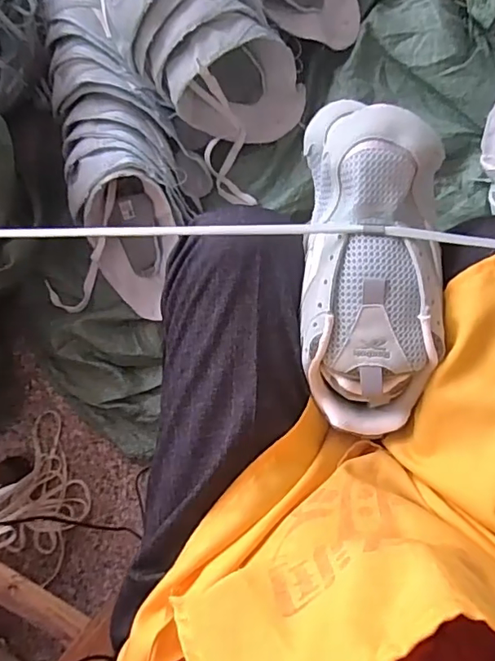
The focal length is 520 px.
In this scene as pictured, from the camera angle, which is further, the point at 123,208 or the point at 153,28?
the point at 123,208

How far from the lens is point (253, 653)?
0.252 meters

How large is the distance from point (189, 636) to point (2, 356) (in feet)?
2.366

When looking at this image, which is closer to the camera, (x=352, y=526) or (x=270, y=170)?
(x=352, y=526)

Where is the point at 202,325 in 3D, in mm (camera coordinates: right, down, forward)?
(-33, -4, 406)

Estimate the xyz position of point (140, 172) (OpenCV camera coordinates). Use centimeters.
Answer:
(-14.3, -21.6, 71.7)

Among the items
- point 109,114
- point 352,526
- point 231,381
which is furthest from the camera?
point 109,114

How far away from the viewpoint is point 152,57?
677 millimetres

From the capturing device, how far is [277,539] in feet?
1.195

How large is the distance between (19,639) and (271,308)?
0.847 m

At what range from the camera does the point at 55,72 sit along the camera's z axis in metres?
0.771

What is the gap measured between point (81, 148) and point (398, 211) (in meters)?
0.536

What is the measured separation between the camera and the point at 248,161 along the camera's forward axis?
0.818 m

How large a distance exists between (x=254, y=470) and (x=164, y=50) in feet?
1.791

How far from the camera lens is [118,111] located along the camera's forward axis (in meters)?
0.742

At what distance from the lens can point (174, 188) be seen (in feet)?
2.481

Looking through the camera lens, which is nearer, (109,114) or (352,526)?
(352,526)

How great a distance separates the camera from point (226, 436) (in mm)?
385

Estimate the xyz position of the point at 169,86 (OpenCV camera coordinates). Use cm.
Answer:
(-10.2, -32.7, 69.5)

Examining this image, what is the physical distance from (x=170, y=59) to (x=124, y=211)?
227mm

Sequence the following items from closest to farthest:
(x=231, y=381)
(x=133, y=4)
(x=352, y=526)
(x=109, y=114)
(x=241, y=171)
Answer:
1. (x=352, y=526)
2. (x=231, y=381)
3. (x=133, y=4)
4. (x=109, y=114)
5. (x=241, y=171)

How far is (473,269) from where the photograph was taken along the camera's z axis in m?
0.359

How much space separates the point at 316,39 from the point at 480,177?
1.040 ft
